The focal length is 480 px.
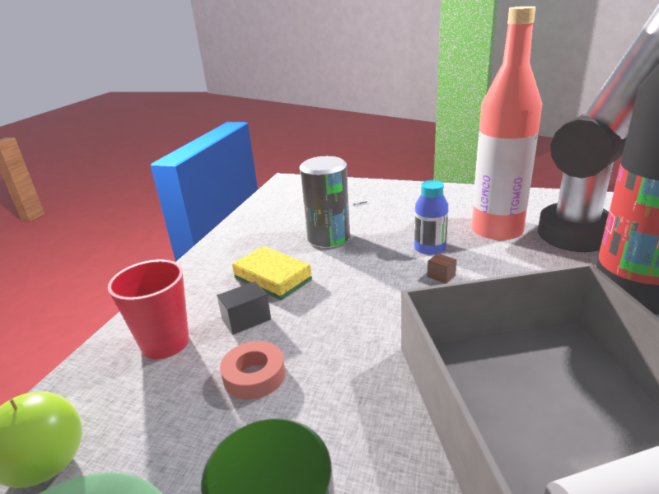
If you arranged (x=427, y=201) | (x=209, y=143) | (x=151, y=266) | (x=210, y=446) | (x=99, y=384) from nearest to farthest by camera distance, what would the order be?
1. (x=210, y=446)
2. (x=99, y=384)
3. (x=151, y=266)
4. (x=427, y=201)
5. (x=209, y=143)

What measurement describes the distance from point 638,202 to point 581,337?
0.487 feet

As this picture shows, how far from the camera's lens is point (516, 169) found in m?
0.647

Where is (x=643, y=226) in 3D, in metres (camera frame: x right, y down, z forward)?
(0.321, -0.021, 0.494)

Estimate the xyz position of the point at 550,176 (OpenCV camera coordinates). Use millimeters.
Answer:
(1207, -384, 2636)

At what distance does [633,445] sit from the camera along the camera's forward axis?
1.278 ft

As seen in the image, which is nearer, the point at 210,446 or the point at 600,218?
the point at 210,446

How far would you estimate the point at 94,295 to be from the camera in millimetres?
1897

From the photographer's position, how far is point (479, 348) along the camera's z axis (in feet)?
1.641

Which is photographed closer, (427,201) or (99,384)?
(99,384)

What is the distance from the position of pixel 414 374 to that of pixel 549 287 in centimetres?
16.8

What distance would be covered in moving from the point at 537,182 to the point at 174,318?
247.0cm

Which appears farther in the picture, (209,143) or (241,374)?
(209,143)

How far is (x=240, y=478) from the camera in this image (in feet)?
0.876

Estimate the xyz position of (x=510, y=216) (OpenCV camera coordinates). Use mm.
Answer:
(255, -42, 682)

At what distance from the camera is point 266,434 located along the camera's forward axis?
0.958 ft

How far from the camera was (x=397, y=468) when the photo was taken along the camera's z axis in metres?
0.389

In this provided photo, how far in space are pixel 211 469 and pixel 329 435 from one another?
6.59 inches

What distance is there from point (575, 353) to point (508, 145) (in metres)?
0.282

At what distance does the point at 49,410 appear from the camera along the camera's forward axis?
386 millimetres

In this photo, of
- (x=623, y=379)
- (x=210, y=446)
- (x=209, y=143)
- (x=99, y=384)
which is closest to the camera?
(x=210, y=446)

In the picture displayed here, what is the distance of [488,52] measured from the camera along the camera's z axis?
2.269 m

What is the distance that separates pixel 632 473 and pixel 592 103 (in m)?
0.459
